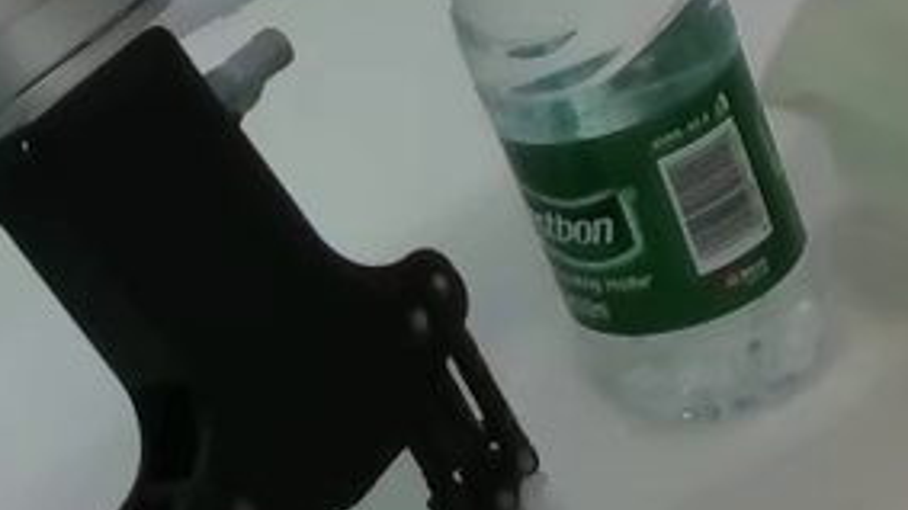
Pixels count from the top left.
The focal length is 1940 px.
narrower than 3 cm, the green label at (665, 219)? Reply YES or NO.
NO

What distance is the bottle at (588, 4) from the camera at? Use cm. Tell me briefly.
42.0 cm from the camera.

